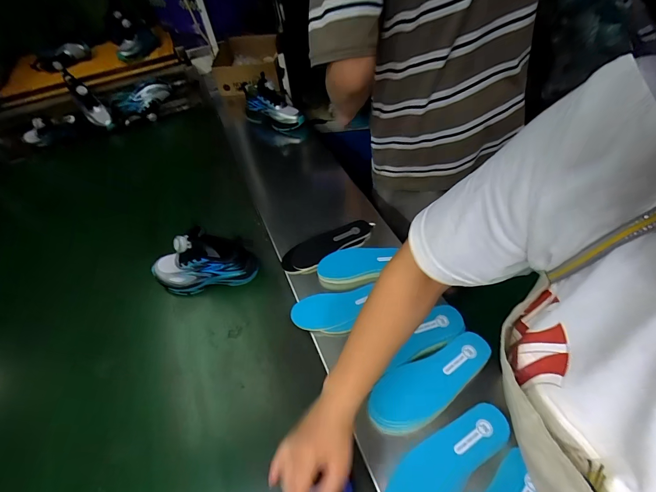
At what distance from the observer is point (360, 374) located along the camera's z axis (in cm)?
37.9

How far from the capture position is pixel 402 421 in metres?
0.458

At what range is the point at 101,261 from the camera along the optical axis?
49.02 inches

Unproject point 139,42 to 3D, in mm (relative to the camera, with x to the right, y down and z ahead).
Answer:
(-680, -736, 1218)

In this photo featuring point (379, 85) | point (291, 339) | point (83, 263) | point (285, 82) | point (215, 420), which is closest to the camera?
point (215, 420)

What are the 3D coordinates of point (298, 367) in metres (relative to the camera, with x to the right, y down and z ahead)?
(-0.049, 0.206, 0.571)

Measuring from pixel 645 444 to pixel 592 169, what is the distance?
0.148 metres

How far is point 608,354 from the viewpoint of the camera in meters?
0.182

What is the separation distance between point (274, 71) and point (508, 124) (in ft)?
2.287

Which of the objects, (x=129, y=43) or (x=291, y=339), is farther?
(x=129, y=43)

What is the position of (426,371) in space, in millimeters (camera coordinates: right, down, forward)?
(142, 182, 487)

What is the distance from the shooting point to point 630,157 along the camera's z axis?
16.4 centimetres

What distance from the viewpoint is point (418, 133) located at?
73.9 centimetres

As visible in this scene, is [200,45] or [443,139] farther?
[200,45]

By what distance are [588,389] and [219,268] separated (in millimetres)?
576

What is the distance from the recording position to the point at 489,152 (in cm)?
77.0

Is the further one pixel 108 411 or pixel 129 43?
pixel 129 43

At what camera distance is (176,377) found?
57.6 centimetres

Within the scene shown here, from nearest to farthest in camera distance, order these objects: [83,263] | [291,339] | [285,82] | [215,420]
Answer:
1. [215,420]
2. [291,339]
3. [285,82]
4. [83,263]

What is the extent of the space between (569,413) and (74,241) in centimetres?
145.2

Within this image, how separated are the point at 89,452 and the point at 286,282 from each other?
1.310ft

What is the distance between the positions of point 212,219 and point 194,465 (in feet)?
2.824

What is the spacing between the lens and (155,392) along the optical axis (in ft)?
1.841
